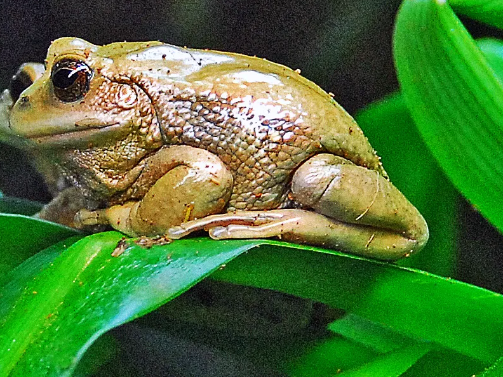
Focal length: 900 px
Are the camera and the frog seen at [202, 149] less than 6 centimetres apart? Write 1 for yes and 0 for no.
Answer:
0
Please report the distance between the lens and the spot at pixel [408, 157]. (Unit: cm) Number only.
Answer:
17.1
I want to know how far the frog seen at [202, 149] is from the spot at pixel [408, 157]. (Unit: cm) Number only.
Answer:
4.7
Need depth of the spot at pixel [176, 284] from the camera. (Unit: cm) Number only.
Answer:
10.9
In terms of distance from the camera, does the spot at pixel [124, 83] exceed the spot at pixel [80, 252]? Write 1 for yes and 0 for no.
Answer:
1
